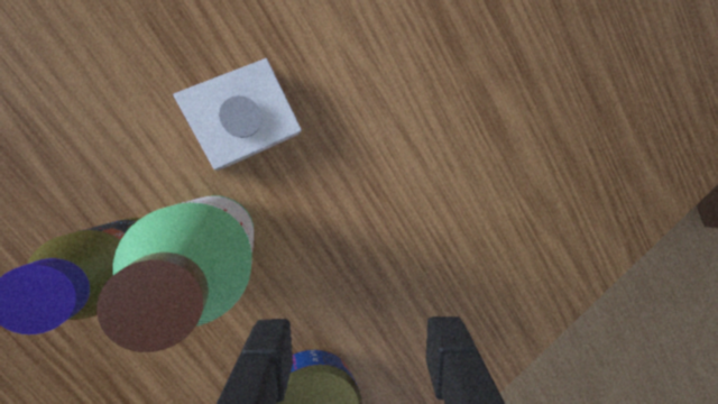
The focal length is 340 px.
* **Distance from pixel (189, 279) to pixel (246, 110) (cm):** 16.9
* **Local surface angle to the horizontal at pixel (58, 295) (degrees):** 0
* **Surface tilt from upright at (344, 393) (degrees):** 90
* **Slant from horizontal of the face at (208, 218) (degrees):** 65
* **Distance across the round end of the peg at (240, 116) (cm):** 3.0
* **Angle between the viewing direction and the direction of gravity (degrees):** 17
